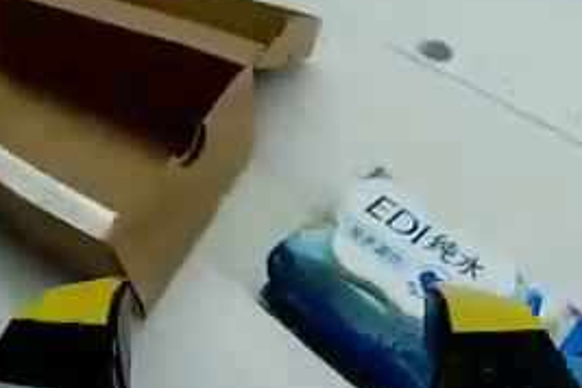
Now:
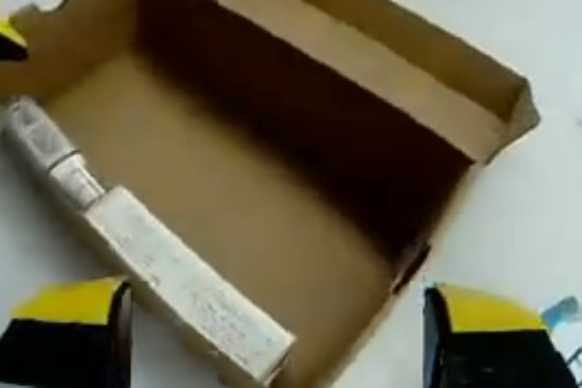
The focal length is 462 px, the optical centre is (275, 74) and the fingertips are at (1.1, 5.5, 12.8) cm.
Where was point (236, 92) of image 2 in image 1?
[79, 77]
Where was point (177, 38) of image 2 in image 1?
[30, 46]
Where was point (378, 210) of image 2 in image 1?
[187, 130]
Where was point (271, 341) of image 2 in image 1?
[97, 220]
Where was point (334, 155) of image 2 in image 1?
[155, 102]
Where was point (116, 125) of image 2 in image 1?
out of view
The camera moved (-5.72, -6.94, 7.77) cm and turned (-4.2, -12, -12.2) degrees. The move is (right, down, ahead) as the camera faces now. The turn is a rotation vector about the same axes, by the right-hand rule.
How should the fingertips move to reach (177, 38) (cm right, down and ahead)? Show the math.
In image 1: (30, 46)
Lens distortion: too large to triangulate
Estimated depth ≈ 34.9 cm
Right of the camera ≈ -7.6 cm
Down from the camera ≈ -2.8 cm
Offset = (right, down, depth) − fingertips = (-7.6, -2.8, 34.9) − (1.1, 5.5, 12.8) = (-8.7, -8.3, 22.1) cm
Is that point where the fingertips would close? no
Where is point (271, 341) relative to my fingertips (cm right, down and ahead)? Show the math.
In image 1: (97, 220)
Lens distortion: too large to triangulate
Estimated depth ≈ 17.3 cm
Right of the camera ≈ -0.2 cm
Down from the camera ≈ 11.3 cm
Offset = (right, down, depth) − fingertips = (-0.2, 11.3, 17.3) − (1.1, 5.5, 12.8) = (-1.3, 5.8, 4.5) cm
Is that point where the fingertips would close? no
